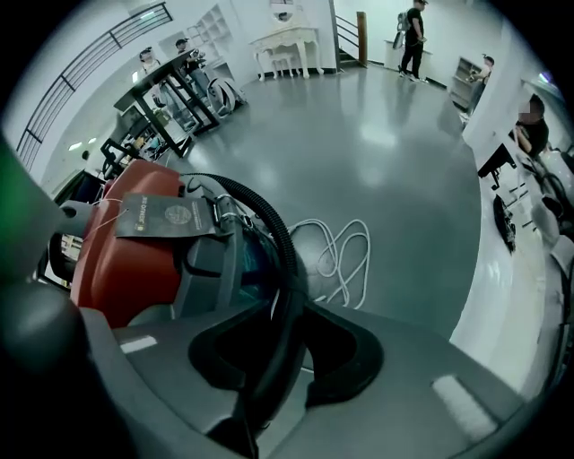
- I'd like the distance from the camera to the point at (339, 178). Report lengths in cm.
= 52.0
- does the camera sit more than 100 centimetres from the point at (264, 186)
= No
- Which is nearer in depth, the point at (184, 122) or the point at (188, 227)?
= point at (188, 227)
